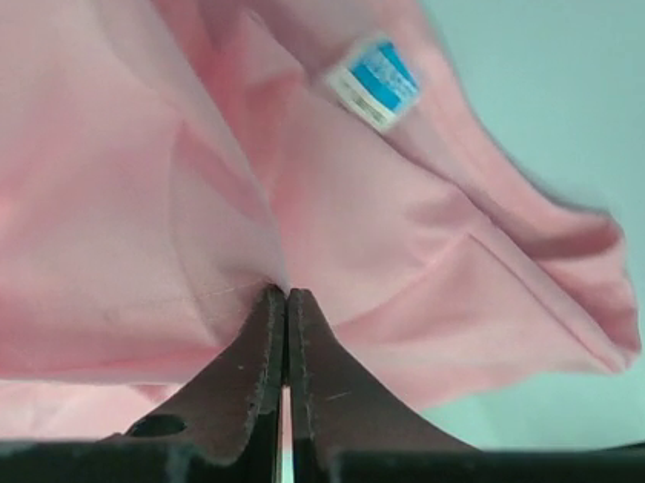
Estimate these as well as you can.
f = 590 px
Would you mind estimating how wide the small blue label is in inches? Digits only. 0.9
